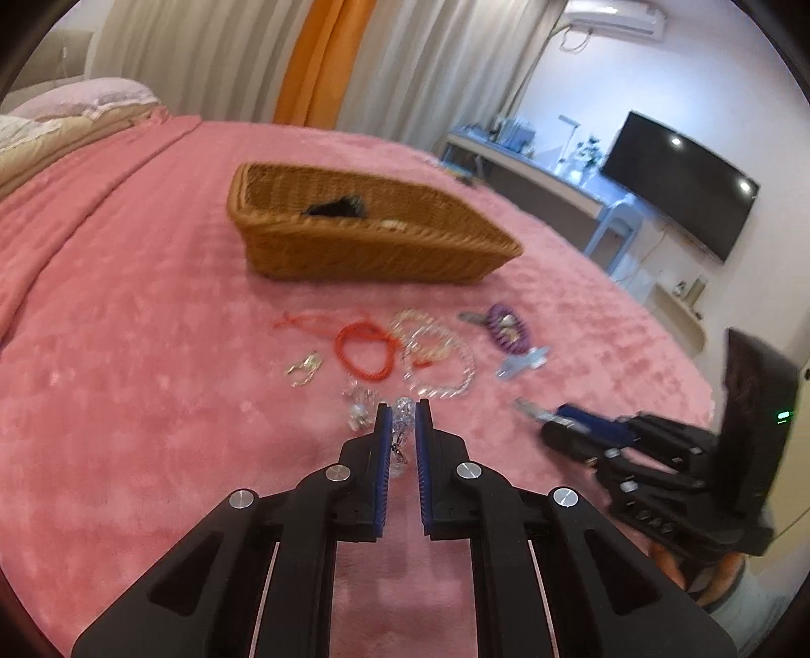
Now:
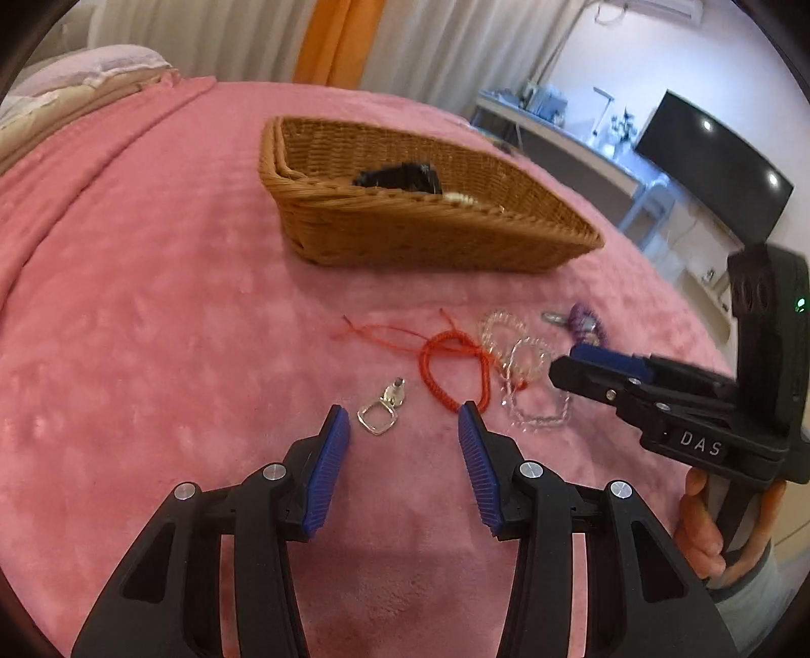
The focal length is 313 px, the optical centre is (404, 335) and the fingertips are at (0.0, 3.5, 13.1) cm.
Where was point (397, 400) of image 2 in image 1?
[314, 365]
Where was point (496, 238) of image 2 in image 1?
[410, 250]
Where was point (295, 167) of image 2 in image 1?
[259, 204]
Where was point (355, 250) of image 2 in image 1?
[296, 265]
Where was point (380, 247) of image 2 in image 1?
[316, 263]
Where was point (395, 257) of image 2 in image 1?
[330, 271]
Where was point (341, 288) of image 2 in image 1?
[286, 293]
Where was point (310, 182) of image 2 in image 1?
[258, 216]
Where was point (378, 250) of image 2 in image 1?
[315, 266]
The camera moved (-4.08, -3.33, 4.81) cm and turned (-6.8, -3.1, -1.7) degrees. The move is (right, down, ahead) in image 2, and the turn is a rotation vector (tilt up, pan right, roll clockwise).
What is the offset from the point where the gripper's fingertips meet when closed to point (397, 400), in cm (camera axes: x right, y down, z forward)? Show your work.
In image 1: (314, 365)
Lens distortion: small
Without the rotation = (314, 365) rotated by (6.8, 3.1, 1.7) degrees = (332, 325)
Parallax in y = 325 − 400 = -75 px
Pixels from centre = 325 − 335 = -10 px
Depth = (focal length × move down − pixels from centre × move ahead) ÷ parallax = (313 × (-3.33) − (-10) × 4.81) ÷ (-75) = (-1042.29 − (-48.1)) ÷ (-75) = -994.19 ÷ (-75) = 13.3 cm
Right of the camera = (x − centre x) × depth ÷ focal length = (397 − 404) × 13.3 ÷ 313 = -0.3 cm
Down from the camera = (y − centre y) × depth ÷ focal length = (400 − 335) × 13.3 ÷ 313 = 2.8 cm
Offset = (right, down, depth) − fingertips = (-0.3, 2.8, 13.3) − (0.0, 3.5, 13.1) = (-0.3, -0.7, 0.2) cm
Between the fingers? yes
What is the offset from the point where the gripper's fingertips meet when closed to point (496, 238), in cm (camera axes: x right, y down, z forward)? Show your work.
In image 1: (410, 250)
Lens distortion: too large to triangulate
Estimated depth ≈ 19.5 cm
Right of the camera ≈ 6.1 cm
Down from the camera ≈ -6.4 cm
Offset = (right, down, depth) − fingertips = (6.1, -6.4, 19.5) − (0.0, 3.5, 13.1) = (6.1, -9.9, 6.4) cm
Between the fingers? no
